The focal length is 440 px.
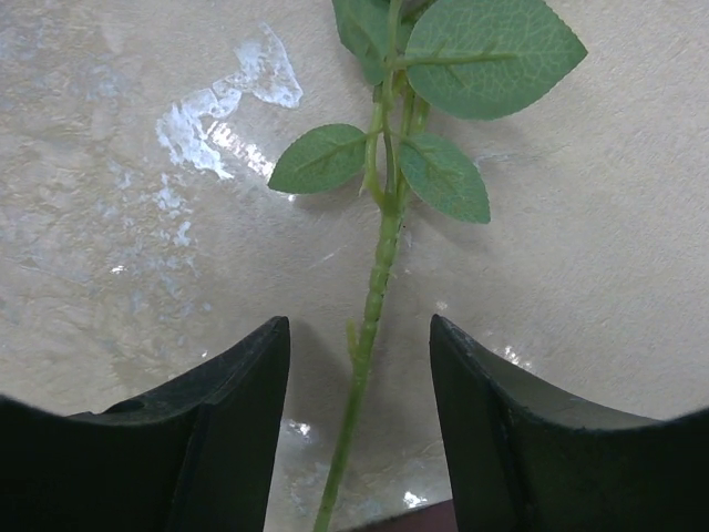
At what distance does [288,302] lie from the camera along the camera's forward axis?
0.16m

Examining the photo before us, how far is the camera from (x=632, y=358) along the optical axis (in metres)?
0.16

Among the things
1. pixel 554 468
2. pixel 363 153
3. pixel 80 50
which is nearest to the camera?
pixel 554 468

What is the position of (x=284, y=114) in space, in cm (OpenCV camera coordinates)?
(-2.9, -5.8, 16.0)

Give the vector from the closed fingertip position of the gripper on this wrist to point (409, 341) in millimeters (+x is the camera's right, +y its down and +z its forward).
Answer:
(19, 8, 14)

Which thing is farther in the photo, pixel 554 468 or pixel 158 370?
pixel 158 370

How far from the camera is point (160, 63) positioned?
6.24 inches

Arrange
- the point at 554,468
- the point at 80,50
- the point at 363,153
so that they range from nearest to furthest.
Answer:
the point at 554,468, the point at 363,153, the point at 80,50

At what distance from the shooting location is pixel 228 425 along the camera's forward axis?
0.08 metres

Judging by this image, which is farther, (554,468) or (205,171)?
(205,171)

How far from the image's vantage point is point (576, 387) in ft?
0.54

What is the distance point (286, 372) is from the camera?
0.14 m

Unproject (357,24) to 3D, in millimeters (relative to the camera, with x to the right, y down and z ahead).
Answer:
(-2, -71, 124)

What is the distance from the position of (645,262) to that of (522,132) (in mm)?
67

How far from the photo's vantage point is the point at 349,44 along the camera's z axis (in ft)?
0.44

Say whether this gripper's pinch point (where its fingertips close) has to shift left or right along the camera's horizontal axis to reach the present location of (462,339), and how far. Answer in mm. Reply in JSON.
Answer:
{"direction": "right", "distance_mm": 28}

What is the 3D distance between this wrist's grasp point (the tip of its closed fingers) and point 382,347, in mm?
19

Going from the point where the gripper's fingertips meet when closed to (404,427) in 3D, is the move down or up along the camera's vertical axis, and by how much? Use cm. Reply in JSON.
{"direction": "down", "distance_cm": 4.1}

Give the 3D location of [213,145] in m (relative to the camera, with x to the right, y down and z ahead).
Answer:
(-0.055, -0.047, 0.160)

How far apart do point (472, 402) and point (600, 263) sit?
0.10m

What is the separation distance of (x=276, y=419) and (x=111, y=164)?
0.369 feet

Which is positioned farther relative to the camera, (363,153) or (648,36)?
(648,36)

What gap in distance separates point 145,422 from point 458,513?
0.09m

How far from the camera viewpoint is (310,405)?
16.4 centimetres

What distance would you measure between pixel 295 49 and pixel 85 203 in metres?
0.10

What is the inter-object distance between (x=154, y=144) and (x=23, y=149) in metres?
0.05

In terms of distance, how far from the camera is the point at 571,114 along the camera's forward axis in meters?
0.16
